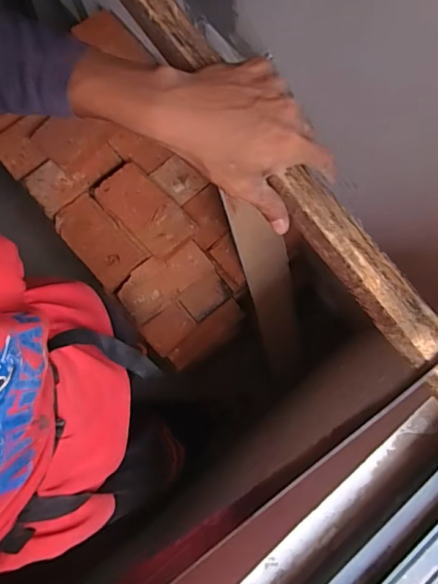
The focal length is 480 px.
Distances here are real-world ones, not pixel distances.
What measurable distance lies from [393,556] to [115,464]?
0.315m

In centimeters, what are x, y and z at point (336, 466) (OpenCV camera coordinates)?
(10.7, 15.7, 44.1)

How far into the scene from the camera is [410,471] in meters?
0.430

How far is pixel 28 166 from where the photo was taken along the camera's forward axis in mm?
1023

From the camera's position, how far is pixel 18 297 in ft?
1.234

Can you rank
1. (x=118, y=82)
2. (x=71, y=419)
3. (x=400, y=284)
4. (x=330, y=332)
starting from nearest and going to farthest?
(x=118, y=82) → (x=400, y=284) → (x=71, y=419) → (x=330, y=332)

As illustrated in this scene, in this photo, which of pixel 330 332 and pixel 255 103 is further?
pixel 330 332

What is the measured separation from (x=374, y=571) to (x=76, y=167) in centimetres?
90.9

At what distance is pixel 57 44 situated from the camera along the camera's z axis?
315mm

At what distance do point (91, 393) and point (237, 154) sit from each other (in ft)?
1.033

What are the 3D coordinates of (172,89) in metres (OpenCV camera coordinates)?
(-0.030, -0.130, 0.302)

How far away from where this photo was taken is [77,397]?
0.490 metres

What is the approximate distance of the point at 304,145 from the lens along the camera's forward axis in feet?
1.069

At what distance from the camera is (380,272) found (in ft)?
1.085

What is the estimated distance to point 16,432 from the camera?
0.352m

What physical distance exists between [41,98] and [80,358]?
0.273 metres

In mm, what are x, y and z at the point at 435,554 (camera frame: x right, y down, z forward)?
(172, 206, 382)

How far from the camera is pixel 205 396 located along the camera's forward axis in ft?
3.892

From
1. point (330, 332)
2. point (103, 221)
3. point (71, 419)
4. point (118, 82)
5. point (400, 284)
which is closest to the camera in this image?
point (118, 82)

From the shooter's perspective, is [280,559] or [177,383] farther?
[177,383]

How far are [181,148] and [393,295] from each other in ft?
0.575

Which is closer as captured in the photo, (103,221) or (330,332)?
(103,221)

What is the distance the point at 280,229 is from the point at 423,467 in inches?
9.86
